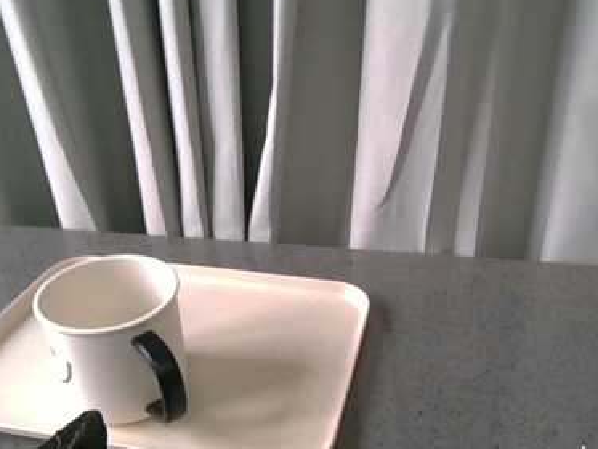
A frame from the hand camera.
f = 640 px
Calculate the distance from point <574, 122> to point <279, 20>. Give it in cm. 26.0 centimeters
What's the camera's distance to point <194, 392> in cm? 46.0 centimeters
Work out whether point <496, 241> or point <279, 20> is the more distant one. point <496, 241>
Estimate how far from the lens point <15, 44> is. Give it in cm. 60.6 centimeters
I'd like to know the distance between point <194, 392> and point <441, 416>. Give it in cm. 17.8 centimeters
